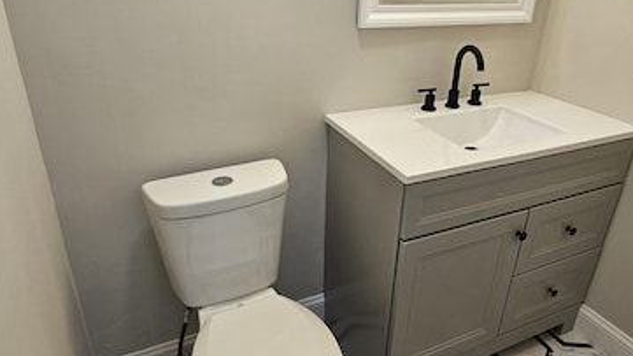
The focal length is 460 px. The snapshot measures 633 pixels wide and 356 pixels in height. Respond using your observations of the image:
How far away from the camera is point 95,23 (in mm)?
1107

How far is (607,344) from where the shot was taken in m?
1.64

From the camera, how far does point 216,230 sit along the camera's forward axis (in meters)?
1.23

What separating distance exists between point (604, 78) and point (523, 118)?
295 millimetres

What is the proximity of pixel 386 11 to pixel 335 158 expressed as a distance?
48 cm

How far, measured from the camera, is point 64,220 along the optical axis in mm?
1279

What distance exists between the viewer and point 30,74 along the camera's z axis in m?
1.10

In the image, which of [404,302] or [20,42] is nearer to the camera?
[20,42]

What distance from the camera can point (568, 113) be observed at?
1.51 m

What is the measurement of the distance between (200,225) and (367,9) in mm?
773

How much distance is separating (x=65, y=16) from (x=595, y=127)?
4.97ft

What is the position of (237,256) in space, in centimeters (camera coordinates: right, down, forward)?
(-21, 21, 129)

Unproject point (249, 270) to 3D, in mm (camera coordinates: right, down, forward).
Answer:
(-181, 260, 1328)

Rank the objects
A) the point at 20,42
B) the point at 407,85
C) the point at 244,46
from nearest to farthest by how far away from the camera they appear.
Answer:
1. the point at 20,42
2. the point at 244,46
3. the point at 407,85

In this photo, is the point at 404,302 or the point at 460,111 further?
the point at 460,111

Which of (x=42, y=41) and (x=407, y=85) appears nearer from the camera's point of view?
(x=42, y=41)

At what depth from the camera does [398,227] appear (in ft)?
3.81

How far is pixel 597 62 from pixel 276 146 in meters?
1.12

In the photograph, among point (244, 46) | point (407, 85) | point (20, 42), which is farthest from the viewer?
point (407, 85)

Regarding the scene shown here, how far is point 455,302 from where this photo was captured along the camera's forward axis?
4.45 ft

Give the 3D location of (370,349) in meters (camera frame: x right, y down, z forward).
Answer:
(0.18, 0.53, 1.45)

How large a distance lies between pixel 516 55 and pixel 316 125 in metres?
0.83

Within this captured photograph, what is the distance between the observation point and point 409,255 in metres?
1.19
